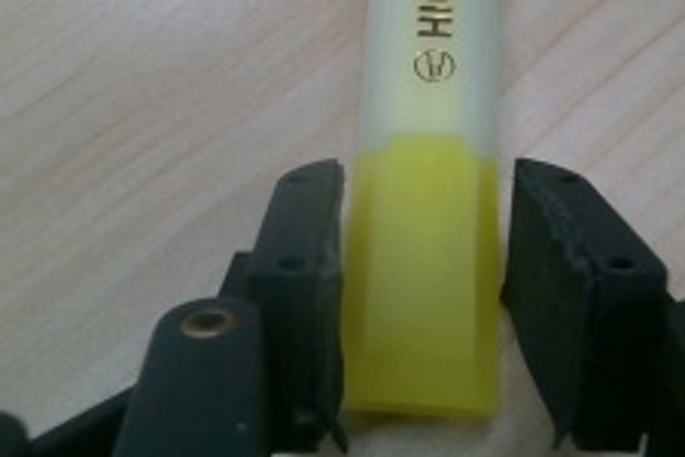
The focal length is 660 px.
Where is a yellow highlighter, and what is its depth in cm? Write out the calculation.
Pixel: (427, 135)
Opposite edges: (362, 127), (499, 130)
Apparent size = √((499 - 362)² + (130 - 127)²) = 137 px
Actual size ≈ 2.3 cm
Distance = focal length · actual size / apparent size = 660 · 2.3 / 137 = 11.1 cm
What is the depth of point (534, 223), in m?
0.09
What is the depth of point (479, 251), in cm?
9.9
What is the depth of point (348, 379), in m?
0.09
